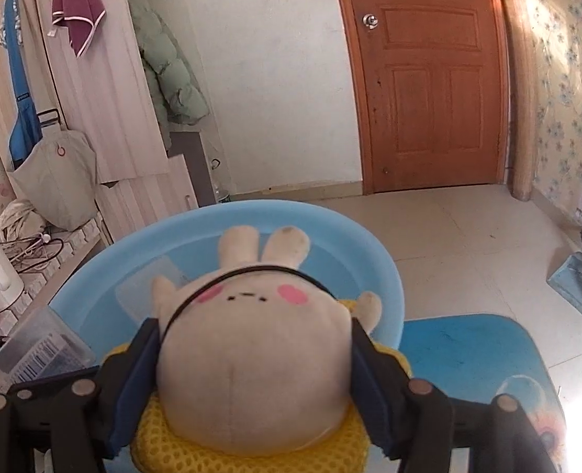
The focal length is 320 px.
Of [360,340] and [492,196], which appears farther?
[492,196]

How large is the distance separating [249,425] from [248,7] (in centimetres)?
156.6

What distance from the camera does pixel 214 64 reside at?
52.51 inches

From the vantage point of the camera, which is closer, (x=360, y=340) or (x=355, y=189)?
(x=360, y=340)

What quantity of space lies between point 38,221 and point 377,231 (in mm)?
1331

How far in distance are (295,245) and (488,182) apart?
1.874 m

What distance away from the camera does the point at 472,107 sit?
1.389 m

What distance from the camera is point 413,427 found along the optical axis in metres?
0.066

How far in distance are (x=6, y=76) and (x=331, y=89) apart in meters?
1.375

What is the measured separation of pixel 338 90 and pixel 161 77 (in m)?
0.806

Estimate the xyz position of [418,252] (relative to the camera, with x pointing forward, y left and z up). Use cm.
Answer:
(122.3, -51.5, -6.4)

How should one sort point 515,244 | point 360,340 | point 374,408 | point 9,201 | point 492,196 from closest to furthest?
point 374,408 < point 360,340 < point 9,201 < point 515,244 < point 492,196

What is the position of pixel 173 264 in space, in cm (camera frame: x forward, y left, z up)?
(26.5, 10.1, -2.4)

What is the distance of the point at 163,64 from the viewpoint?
100.9 cm

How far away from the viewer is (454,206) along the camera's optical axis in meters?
1.465

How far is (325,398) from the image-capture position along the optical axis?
88 millimetres

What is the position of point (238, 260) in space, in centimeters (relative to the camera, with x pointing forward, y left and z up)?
(15.7, 2.6, -1.2)

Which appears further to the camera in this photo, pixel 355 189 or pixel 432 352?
pixel 355 189

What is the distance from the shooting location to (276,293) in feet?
0.342

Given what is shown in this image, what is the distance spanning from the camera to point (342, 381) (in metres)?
0.094

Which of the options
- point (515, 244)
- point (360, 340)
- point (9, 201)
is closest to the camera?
point (360, 340)

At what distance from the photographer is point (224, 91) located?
4.629 feet

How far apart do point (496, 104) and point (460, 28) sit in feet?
1.470
